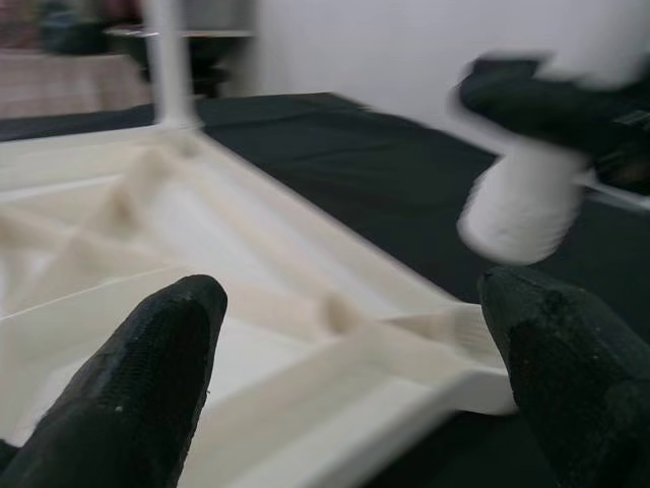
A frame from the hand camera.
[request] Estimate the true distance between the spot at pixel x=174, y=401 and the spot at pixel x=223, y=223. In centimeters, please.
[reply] 33.2 cm
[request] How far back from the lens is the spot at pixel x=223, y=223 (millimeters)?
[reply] 390 mm
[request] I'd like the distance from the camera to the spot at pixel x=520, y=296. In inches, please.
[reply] 3.3 in
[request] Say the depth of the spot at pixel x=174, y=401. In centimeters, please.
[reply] 7.0 cm
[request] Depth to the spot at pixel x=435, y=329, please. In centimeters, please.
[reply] 25.0 cm
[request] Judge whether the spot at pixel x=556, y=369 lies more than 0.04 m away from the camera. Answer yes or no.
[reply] yes
